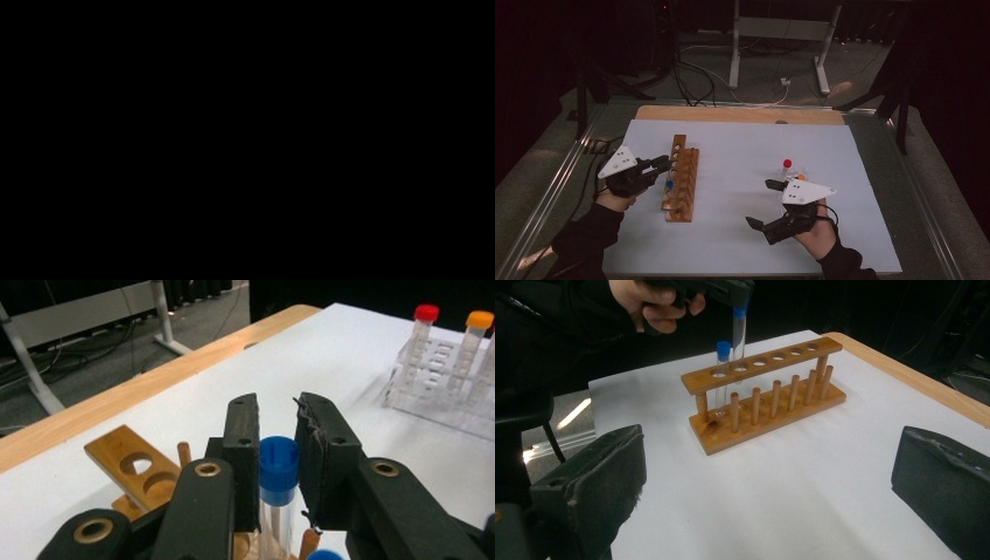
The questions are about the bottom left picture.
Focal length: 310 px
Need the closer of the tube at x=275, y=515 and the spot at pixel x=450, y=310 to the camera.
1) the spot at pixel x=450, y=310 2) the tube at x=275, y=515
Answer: 2) the tube at x=275, y=515
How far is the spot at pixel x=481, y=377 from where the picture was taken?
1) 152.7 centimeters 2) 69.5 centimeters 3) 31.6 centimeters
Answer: 3) 31.6 centimeters
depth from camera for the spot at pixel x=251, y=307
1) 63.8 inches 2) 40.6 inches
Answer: 1) 63.8 inches
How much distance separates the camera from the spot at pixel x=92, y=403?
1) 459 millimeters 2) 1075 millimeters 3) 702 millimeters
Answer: 1) 459 millimeters
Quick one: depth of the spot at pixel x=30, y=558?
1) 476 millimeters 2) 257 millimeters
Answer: 2) 257 millimeters
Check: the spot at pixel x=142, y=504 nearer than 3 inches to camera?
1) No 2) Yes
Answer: 1) No
